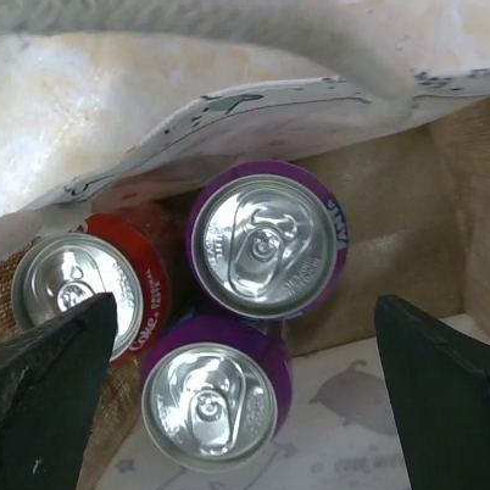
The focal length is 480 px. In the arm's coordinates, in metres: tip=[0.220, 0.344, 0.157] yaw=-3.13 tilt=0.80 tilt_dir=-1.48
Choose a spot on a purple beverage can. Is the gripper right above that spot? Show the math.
Purple beverage can: pixel (267, 240)
Where the gripper would land: (254, 282)
Gap right in the picture ~ 0.005 m
Gap up in the picture ~ 0.017 m
Picture right, in the arm's axes = (cos(yaw), sin(yaw)) = (cos(-3.13), sin(-3.13)) = (-1.000, -0.012)
Picture up, in the arm's axes = (-sin(yaw), cos(yaw)) = (0.012, -1.000)
Move = gap right * picture right + gap up * picture up = 0.005 * (-1.000, -0.012) + 0.017 * (0.012, -1.000) = (-0.005, -0.017) m
Goal = tip + move = (0.220, 0.344) + (-0.005, -0.017) = (0.215, 0.327) m
Distance to move = sqrt((-0.005)**2 + (-0.017)**2) = 0.018 m
Lined up (within 0.02 m)? 0.018 < 0.02, so yes
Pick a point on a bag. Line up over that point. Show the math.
Bag: pixel (413, 139)
Where the gripper would land: (254, 282)
Gap right in the picture ~ 0.085 m
Gap up in the picture ~ 0.068 m
Picture right, in the arm's axes = (cos(yaw), sin(yaw)) = (cos(-3.13), sin(-3.13)) = (-1.000, -0.012)
Picture up, in the arm's axes = (-sin(yaw), cos(yaw)) = (0.012, -1.000)
Move = gap right * picture right + gap up * picture up = 0.085 * (-1.000, -0.012) + 0.068 * (0.012, -1.000) = (-0.084, -0.069) m
Goal = tip + move = (0.220, 0.344) + (-0.084, -0.069) = (0.136, 0.275) m
Distance to move = sqrt((-0.084)**2 + (-0.069)**2) = 0.109 m
Lined up before the move (within 0.02 m)? 0.109 >= 0.02, so no
